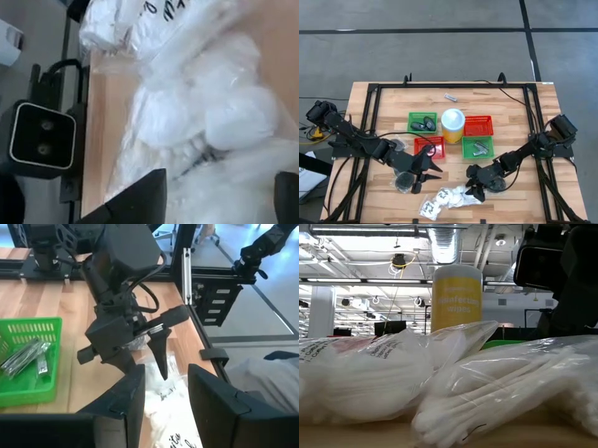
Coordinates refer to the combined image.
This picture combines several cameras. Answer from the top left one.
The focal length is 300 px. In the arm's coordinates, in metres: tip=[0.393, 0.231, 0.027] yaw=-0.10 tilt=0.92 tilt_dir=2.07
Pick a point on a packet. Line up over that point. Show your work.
Packet: at (214, 161)
Where the gripper would land: (239, 184)
Offset right in the image ≈ -0.009 m
Offset up in the image ≈ 0.010 m
Image right, in the arm's axes = (cos(yaw), sin(yaw)) = (cos(-0.10), sin(-0.10)) = (0.995, -0.100)
Image up, in the arm's axes = (-sin(yaw), cos(yaw)) = (0.100, 0.995)
Move = offset right · image right + offset up · image up = -0.009 · (0.995, -0.100) + 0.010 · (0.100, 0.995) = (-0.008, 0.011) m
Goal = tip + move = (0.393, 0.231) + (-0.008, 0.011) = (0.385, 0.242) m
Length of the move = √((-0.008)² + 0.011²) = 0.014 m
Lined up before moving (within 0.02 m)? 0.014 < 0.02, so yes
